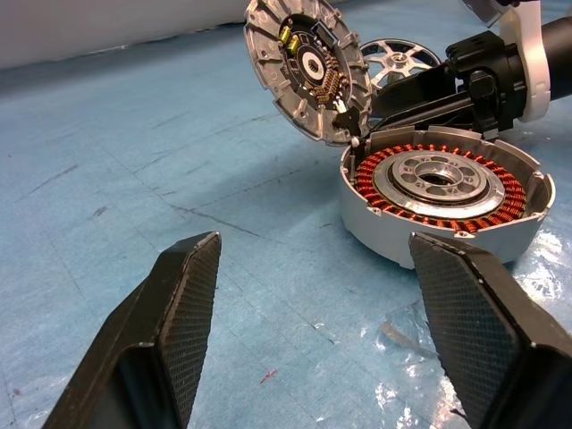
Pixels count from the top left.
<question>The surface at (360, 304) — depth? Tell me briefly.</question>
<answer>Close to 15.0 centimetres.</answer>
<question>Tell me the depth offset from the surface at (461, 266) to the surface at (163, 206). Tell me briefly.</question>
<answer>It's 13.6 centimetres farther away.</answer>
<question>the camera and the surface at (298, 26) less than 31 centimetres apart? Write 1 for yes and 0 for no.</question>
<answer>1</answer>
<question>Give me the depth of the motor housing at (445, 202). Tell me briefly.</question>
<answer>About 15.6 centimetres from the camera.</answer>
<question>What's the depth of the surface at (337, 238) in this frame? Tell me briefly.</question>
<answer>The depth is 18.3 centimetres.</answer>
